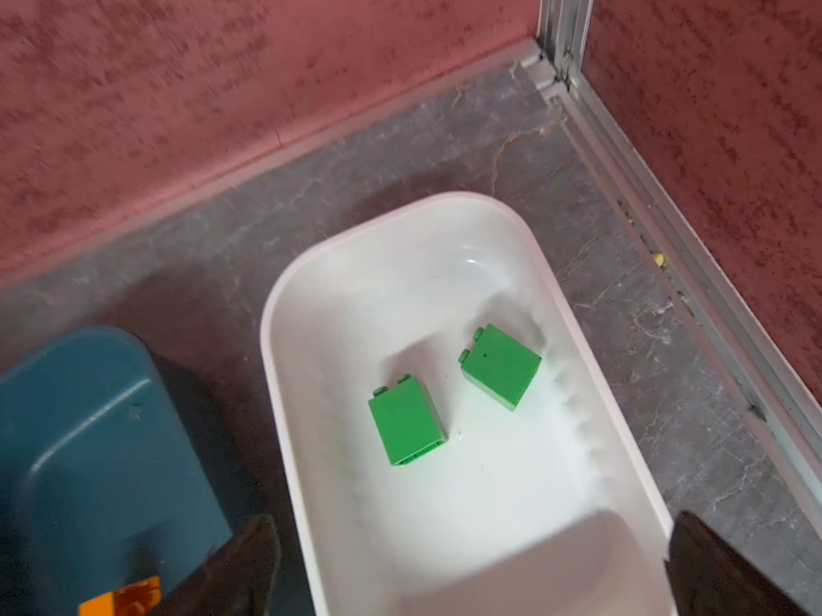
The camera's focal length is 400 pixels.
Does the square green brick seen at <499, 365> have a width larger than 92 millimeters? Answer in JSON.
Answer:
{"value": false}
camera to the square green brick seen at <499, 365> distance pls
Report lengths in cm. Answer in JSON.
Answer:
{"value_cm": 24.0}
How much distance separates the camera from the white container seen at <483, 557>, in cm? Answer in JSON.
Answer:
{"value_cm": 23.9}
